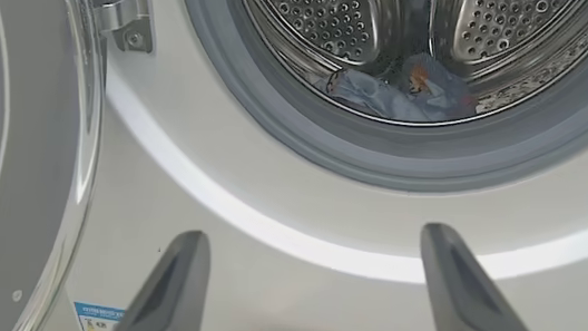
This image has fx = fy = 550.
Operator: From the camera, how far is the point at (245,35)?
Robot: 400 millimetres.
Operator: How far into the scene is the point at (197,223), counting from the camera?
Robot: 443 millimetres.
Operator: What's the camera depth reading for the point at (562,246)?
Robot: 420 millimetres.
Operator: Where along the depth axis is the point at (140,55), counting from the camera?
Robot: 399 millimetres.
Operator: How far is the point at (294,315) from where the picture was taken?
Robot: 488 millimetres.
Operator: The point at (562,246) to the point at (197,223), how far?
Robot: 282 millimetres.
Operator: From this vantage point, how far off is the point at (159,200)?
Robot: 438 millimetres.
